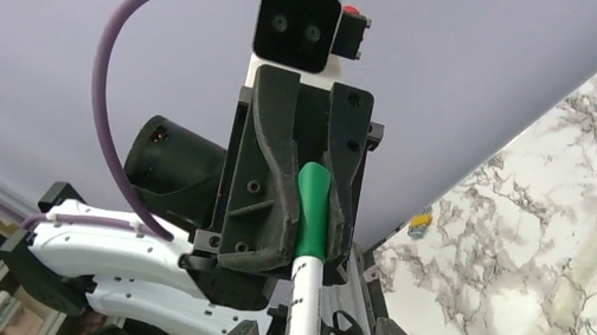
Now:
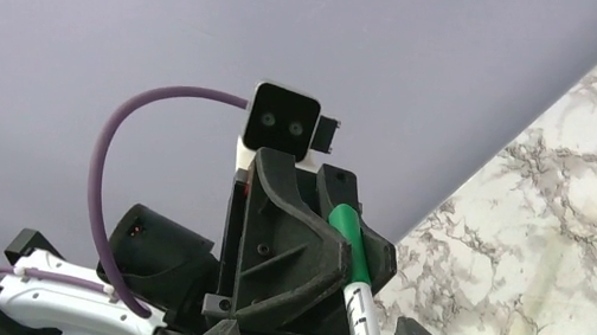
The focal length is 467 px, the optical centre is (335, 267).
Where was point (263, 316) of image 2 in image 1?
moved
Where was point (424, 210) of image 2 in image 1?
[471, 162]
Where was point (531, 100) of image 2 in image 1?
out of view
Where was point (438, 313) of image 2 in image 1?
[479, 273]
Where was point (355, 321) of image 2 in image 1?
moved
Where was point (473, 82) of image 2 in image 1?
[536, 23]
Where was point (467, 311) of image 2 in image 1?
[510, 273]
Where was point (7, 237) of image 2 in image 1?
[49, 176]
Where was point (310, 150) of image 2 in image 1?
moved
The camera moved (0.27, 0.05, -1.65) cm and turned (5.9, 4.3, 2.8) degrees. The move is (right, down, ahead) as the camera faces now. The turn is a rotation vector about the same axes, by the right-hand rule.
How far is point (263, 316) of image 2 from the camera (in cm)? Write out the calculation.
Same point in image 1: it moved, so can't triangulate
Depth: about 20.5 cm
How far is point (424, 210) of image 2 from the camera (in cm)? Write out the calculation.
Same point in image 1: (471, 162)
Lens distortion: small
Corrected for the turn = (471, 162) rotated by (-5.9, -4.3, -2.8) degrees = (428, 208)
Disparity in x = 428 - 424 = 4 px, too small to triangulate
Depth: about 77.1 cm
